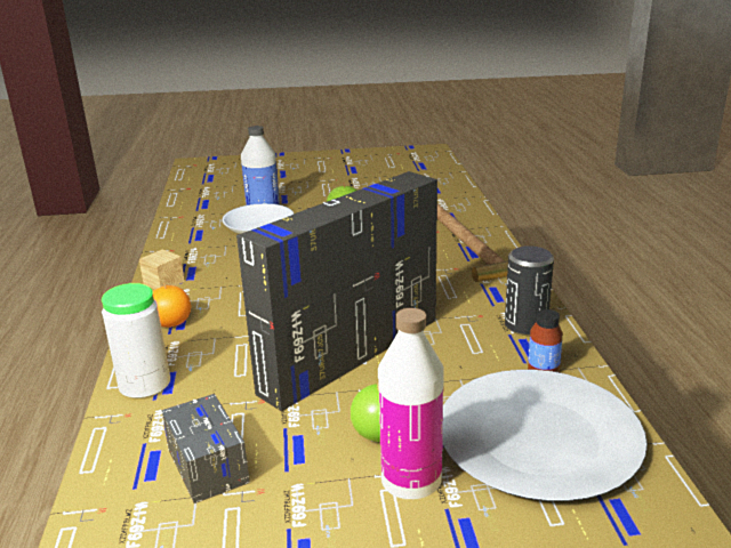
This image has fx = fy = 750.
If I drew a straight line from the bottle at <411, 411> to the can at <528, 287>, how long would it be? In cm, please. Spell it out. Thirty-eight centimetres.
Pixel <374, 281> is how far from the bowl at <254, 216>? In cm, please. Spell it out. Fifty-eight centimetres.
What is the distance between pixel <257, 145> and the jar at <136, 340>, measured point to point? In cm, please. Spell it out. Sixty-five centimetres.
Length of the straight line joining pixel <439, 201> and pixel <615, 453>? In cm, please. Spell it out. Eighty-five centimetres.
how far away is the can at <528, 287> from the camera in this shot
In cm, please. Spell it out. One hundred eight centimetres.
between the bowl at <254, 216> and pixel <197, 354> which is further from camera The bowl at <254, 216>.
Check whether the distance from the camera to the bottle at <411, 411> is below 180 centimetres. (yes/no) Yes.
